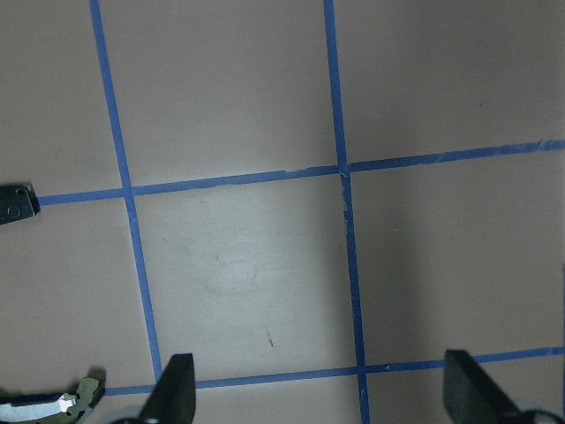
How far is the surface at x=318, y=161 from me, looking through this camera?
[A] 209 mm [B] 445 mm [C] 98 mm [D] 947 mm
B
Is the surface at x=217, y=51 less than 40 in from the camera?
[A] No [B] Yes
B
